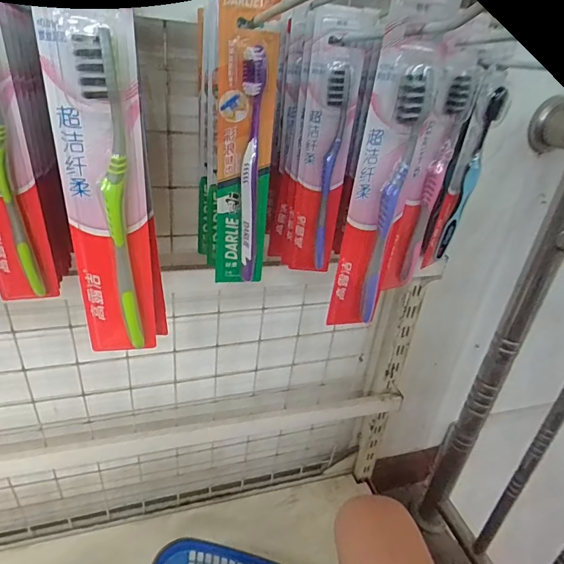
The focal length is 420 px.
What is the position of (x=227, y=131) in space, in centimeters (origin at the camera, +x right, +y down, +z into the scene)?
(-4.1, -11.4, 31.8)

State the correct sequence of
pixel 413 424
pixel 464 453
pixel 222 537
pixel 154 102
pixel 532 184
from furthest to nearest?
pixel 413 424
pixel 464 453
pixel 222 537
pixel 532 184
pixel 154 102

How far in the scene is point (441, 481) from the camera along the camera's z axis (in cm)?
93.3

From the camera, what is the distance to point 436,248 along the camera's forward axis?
1.526 feet

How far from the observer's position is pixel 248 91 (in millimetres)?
290

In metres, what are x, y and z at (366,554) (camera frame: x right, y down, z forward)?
(0.094, 0.303, 0.463)

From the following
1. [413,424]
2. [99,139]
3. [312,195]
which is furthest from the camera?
[413,424]

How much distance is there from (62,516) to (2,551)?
0.103m

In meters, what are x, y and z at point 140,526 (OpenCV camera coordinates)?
(-0.256, 0.443, 0.754)

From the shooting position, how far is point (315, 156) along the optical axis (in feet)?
1.214

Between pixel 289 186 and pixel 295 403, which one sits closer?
pixel 289 186

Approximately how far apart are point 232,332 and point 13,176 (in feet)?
1.432

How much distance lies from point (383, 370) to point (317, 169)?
0.496m

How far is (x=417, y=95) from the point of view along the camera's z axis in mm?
240

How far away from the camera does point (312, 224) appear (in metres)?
0.402

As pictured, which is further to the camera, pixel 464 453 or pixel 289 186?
pixel 464 453

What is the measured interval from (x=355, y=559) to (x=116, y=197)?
469 millimetres

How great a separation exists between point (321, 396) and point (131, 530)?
1.375 feet

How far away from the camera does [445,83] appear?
0.302 meters

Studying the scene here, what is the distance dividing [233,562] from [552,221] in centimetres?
73.6

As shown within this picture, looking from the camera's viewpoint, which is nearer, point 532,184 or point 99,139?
point 99,139

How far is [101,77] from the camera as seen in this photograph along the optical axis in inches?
7.42

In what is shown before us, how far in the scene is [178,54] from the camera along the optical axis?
467 mm
